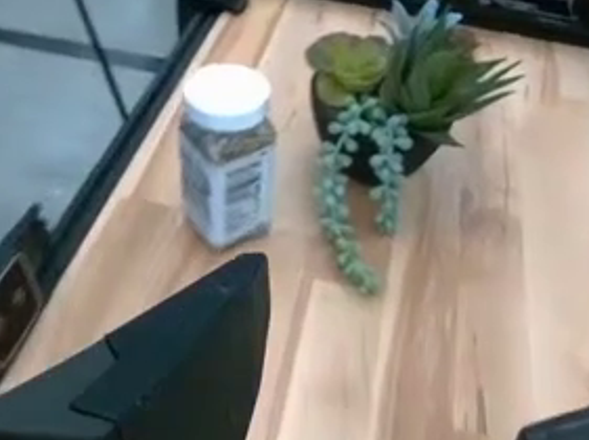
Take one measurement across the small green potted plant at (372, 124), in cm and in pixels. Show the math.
Physical span: about 14.8 cm
Edge pixels: (318, 204), (448, 14)
Apparent span = sqrt((448 - 318)^2 + (204 - 14)^2) = 230 px
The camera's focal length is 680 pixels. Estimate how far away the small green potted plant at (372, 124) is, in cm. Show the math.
Distance = focal length * physical span / apparent span = 680 * 14.8 / 230 = 43.8 cm
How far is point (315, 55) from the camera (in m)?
0.46
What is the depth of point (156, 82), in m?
0.53
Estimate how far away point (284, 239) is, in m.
0.43
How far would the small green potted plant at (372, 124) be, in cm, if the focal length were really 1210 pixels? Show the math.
Distance = focal length * physical span / apparent span = 1210 * 14.8 / 230 = 77.9 cm
